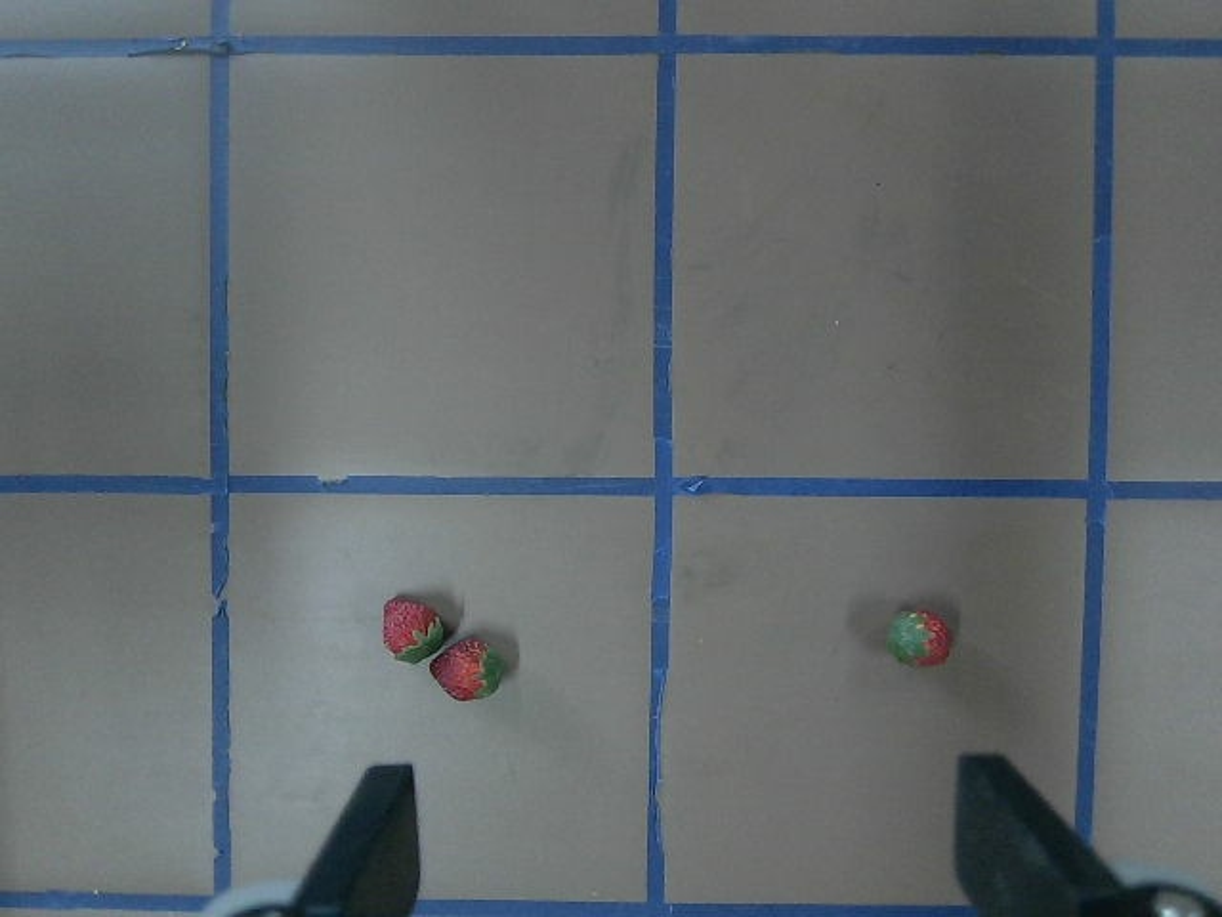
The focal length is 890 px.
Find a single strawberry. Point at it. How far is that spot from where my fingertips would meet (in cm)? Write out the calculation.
Where the fingertips would meet: pixel (681, 780), depth ≈ 16.0 cm
Single strawberry: pixel (919, 637), depth ≈ 46.1 cm
Forward = object depth - fingertip depth = 46.1 - 16.0 = 30.1 cm
Right of the fingertips ≈ 14.7 cm
Down from the fingertips ≈ 3.4 cm
Straight-line distance = √(forward² + right² + down²) = √(30.1² + 14.7² + 3.4²) = 33.7 cm
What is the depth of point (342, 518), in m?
0.49
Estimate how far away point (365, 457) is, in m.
0.49
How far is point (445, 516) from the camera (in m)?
0.49
